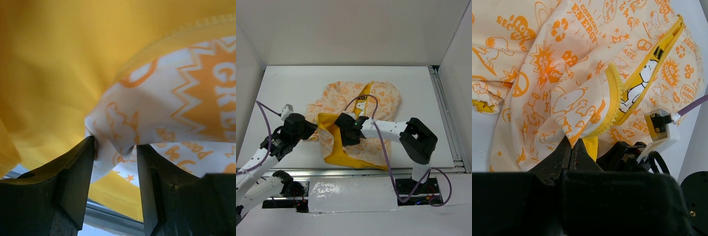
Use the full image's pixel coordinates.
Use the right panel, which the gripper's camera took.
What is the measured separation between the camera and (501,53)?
0.224 m

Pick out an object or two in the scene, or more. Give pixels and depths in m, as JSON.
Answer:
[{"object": "yellow zipper strip", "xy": [613, 96], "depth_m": 0.146}]

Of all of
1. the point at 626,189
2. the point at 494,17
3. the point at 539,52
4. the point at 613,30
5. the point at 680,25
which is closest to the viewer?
the point at 626,189

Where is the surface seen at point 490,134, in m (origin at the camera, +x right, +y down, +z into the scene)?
(-0.134, 0.022, 0.254)

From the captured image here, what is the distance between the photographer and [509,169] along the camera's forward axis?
0.258 metres

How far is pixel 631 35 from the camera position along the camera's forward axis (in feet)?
1.201

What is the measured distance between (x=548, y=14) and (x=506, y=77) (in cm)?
10.1

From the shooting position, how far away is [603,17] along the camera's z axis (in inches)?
11.36

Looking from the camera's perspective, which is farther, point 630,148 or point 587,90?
point 630,148

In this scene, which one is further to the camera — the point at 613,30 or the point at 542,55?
the point at 613,30

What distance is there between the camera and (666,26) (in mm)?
411

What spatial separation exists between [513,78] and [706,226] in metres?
0.244

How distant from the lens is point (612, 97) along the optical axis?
0.145 meters

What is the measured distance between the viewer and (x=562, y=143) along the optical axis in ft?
0.404

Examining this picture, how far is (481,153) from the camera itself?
0.249 meters

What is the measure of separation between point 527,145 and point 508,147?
29 mm

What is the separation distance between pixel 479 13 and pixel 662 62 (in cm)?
36.3

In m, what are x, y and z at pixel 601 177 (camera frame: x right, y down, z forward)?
(0.002, 0.011, 0.034)
